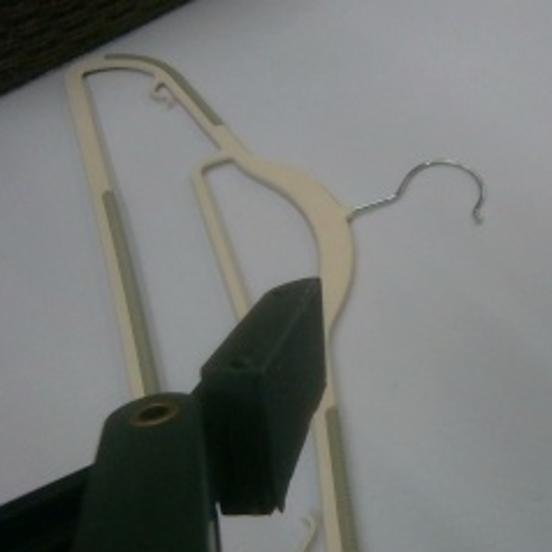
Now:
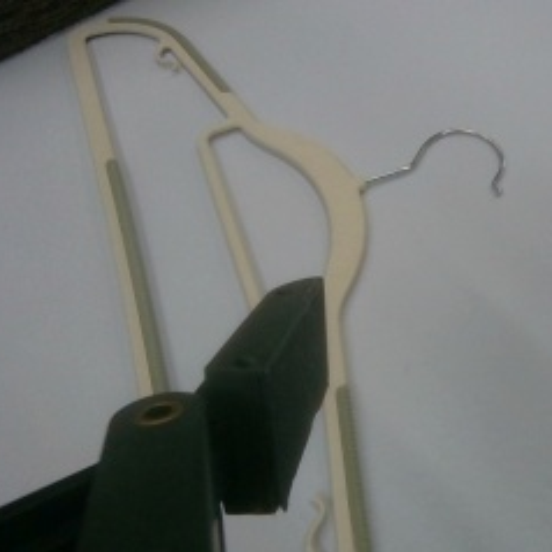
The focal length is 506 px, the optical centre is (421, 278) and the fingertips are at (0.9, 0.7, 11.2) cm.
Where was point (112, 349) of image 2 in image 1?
[107, 370]
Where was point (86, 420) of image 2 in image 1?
[80, 440]
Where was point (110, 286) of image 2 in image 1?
[105, 311]
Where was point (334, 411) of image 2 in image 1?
[324, 431]
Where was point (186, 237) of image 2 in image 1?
[180, 264]
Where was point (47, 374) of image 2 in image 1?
[43, 397]
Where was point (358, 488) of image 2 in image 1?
[347, 505]
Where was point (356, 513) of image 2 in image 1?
[345, 531]
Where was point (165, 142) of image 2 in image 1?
[160, 174]
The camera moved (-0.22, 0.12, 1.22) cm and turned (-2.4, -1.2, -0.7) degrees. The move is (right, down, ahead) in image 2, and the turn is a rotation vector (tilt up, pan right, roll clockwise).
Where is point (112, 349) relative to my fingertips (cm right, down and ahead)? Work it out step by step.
In image 1: (107, 370)
Lens distortion: small, but there's too little parallax to triangulate reliably
Depth by eye ≈ 23.2 cm
Right of the camera = (x − centre x) × depth ÷ focal length = (112 − 421) × 23.2 ÷ 506 = -14.2 cm
Down from the camera = (y − centre y) × depth ÷ focal length = (349 − 278) × 23.2 ÷ 506 = 3.3 cm
From the fingertips = (right, down, depth) − fingertips = (-14.2, 3.3, 23.2) − (0.9, 0.7, 11.2) = (-15.1, 2.6, 12.0) cm
If I closed now, would that point be between the fingertips? no
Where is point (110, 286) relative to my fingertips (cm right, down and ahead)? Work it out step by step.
In image 1: (105, 311)
Lens distortion: small
Corrected for the turn = (105, 311) rotated by (2.4, 1.2, 0.7) degrees = (120, 286)
Disparity in x = 120 − 110 = 10 px
Pixels from centre = 120 − 421 = -301 px
Depth = (focal length × move right − pixels from centre × move ahead) ÷ disparity = (506 × (-0.22) − (-301) × 1.22) ÷ 10 = (-111.32 − (-367.22)) ÷ 10 = 255.9 ÷ 10 = 25.6 cm
Right of the camera ≈ -15.9 cm
Down from the camera ≈ 0.4 cm
From the fingertips = (right, down, depth) − fingertips = (-15.9, 0.4, 25.6) − (0.9, 0.7, 11.2) = (-16.8, -0.3, 14.4) cm
If I closed now, would that point be between the fingertips? no
